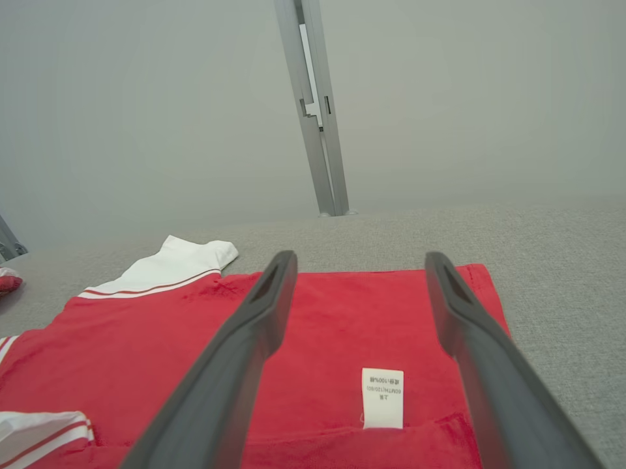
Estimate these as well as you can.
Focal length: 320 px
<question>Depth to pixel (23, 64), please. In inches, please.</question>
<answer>29.8 in.</answer>
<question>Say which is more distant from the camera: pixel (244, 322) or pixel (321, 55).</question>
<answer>Pixel (321, 55).</answer>
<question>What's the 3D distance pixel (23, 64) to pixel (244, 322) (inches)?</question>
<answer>39.9 in.</answer>
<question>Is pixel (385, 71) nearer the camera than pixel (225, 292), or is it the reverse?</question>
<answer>Pixel (225, 292).</answer>
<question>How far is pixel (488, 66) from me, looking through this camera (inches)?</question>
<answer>22.7 in.</answer>
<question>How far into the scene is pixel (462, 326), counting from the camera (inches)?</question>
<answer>3.0 in.</answer>
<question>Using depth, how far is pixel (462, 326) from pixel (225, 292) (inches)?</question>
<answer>11.3 in.</answer>
